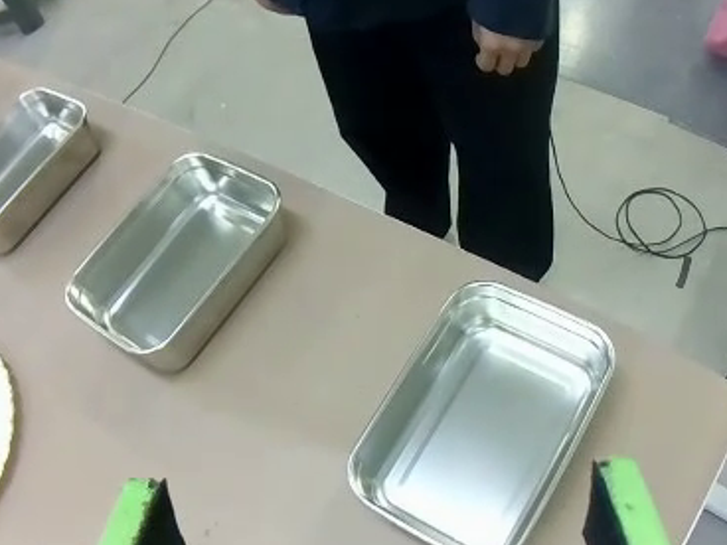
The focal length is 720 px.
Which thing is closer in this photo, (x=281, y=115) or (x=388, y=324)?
(x=388, y=324)

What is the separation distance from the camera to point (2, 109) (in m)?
0.83

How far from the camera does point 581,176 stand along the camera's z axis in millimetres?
1739

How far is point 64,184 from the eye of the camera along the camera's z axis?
0.70 metres

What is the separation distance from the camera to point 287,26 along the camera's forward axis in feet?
7.38

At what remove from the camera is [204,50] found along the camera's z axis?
2.26 meters

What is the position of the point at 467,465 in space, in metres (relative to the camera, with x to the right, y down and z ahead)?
(0.075, 0.138, 0.497)

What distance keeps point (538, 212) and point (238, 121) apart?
1091 mm

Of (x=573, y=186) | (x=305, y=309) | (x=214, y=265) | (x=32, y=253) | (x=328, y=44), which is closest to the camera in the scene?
(x=305, y=309)

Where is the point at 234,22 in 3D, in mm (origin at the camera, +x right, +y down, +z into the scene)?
(-438, -860, 2316)

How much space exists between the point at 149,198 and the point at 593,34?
178.1 centimetres

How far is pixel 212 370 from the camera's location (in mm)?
570

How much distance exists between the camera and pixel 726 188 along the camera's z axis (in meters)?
1.65

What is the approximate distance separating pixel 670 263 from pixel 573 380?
1.19 m

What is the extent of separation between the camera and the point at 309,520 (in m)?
0.49

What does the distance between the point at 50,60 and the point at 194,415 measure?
2344 mm

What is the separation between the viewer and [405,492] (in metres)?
0.49

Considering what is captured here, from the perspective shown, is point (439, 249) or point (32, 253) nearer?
point (439, 249)

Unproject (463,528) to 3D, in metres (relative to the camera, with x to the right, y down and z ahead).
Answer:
(0.070, 0.178, 0.472)

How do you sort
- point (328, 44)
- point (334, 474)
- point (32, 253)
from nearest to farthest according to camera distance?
point (334, 474)
point (32, 253)
point (328, 44)

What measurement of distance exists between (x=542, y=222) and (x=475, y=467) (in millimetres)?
857

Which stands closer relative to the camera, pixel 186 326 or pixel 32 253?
pixel 186 326

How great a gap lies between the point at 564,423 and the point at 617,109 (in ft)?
5.11
